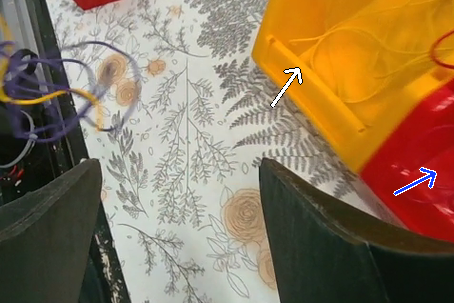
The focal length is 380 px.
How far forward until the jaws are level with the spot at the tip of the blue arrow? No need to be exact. 0.04 metres
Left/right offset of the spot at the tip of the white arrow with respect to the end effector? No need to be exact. Right 0.08 metres
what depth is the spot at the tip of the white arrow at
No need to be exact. 0.25 metres
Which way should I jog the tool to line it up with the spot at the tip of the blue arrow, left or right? Right
